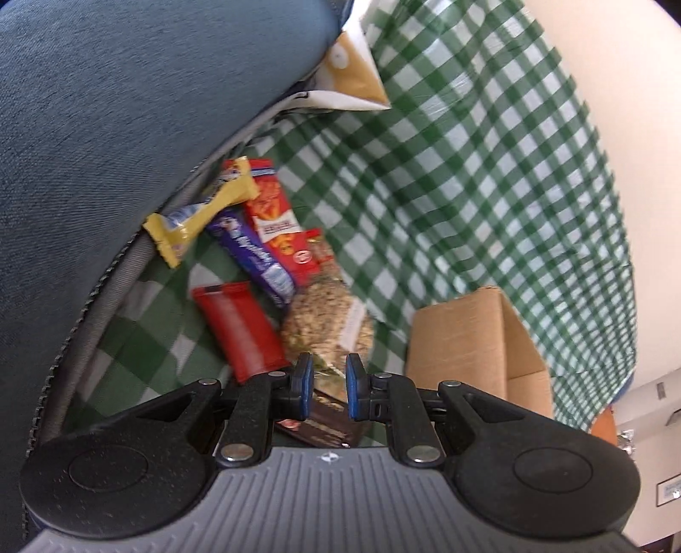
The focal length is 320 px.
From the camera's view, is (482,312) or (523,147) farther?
(523,147)

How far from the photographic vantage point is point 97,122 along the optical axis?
0.07 metres

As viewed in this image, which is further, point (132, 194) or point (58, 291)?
point (132, 194)

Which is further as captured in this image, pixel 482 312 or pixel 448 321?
pixel 448 321

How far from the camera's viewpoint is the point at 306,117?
0.42 metres

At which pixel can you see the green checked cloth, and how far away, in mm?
(468,191), 476 mm

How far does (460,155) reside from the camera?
1.406 ft

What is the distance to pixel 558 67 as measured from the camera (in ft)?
1.13

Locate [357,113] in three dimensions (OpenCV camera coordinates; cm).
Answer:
(3.8, -25.4, 42.1)

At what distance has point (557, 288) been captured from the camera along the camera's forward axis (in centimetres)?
62.7

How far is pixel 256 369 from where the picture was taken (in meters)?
0.22

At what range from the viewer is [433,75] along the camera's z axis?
13.77 inches

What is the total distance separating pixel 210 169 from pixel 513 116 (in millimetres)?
480

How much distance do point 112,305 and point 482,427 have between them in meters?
0.20

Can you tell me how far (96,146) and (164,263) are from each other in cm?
13.0

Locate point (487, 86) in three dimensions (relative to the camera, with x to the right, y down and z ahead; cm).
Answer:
(24.4, -31.0, 38.0)

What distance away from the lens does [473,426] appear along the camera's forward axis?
67 millimetres

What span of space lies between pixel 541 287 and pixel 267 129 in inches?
26.29
